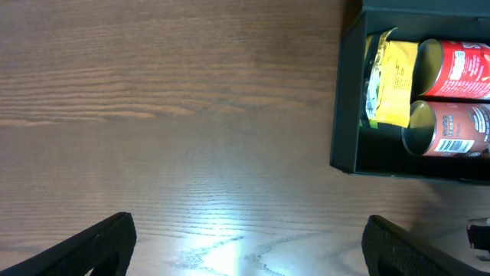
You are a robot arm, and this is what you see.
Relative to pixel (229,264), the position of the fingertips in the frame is higher.
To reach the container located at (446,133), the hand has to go right.
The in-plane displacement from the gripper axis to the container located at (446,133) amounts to 22.3 cm right and 4.3 cm down.
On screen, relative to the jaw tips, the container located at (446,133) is higher.
